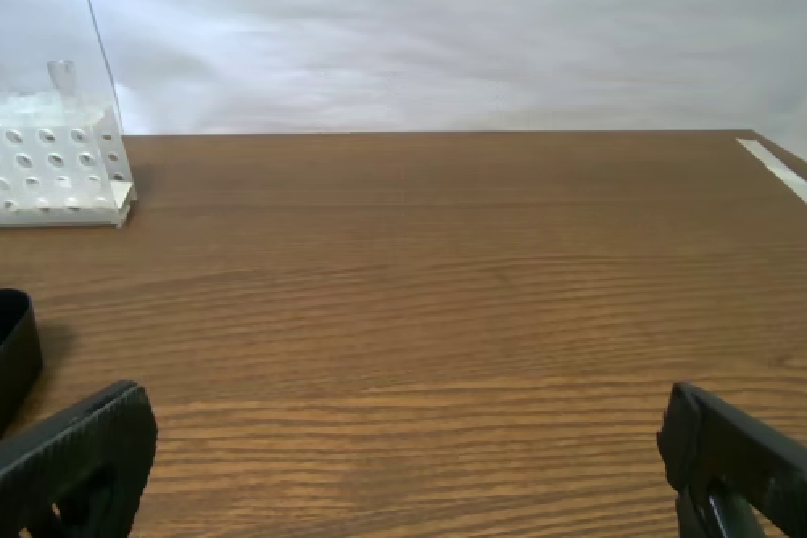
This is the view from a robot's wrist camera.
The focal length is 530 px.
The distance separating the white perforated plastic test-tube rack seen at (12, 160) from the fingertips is 43.3 cm.
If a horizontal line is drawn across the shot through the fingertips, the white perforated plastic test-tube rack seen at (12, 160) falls above it.
